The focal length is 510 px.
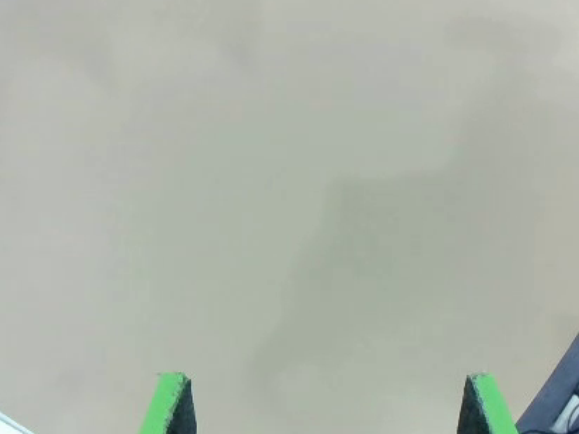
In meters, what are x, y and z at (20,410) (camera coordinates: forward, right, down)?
(0.324, -0.205, 0.138)

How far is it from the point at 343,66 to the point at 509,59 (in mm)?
117

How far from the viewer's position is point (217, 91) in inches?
12.13

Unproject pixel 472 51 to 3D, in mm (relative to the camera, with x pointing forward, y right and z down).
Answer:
(315, 120, -114)

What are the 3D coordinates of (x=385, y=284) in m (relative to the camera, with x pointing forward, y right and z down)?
(0.329, 0.063, 0.044)

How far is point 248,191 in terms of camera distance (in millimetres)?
317

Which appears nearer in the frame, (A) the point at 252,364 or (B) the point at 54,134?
(B) the point at 54,134

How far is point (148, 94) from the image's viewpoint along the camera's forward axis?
0.305 m

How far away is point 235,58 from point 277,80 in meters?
0.030

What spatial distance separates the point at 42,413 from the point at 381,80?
1.090ft

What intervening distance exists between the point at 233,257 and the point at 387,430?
168 millimetres

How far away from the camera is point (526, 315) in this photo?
1.116 ft

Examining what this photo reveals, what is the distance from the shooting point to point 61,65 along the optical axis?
29.9 cm

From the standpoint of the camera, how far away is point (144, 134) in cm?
30.8

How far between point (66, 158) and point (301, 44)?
0.165 meters

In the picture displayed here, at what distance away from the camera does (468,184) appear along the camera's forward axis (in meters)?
0.326

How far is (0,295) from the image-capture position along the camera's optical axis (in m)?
0.313

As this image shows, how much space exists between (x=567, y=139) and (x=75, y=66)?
34.0 centimetres

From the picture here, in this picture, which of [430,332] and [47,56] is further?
[430,332]

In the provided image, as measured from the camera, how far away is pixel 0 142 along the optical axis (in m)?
0.302

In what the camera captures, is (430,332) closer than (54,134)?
No
